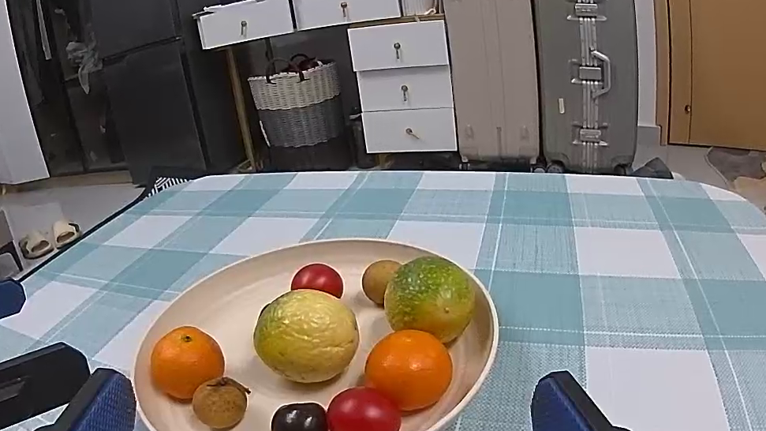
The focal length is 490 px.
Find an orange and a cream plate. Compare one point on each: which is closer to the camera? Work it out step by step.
Orange: at (409, 365), depth ≈ 23.2 cm
Cream plate: at (225, 304), depth ≈ 35.4 cm
Compare the depths: 23.2 < 35.4
Closer to the camera: orange
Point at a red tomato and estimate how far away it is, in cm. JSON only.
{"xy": [365, 421], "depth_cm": 21.5}
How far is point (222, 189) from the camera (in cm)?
64.1
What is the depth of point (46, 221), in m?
2.348
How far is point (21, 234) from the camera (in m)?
2.252
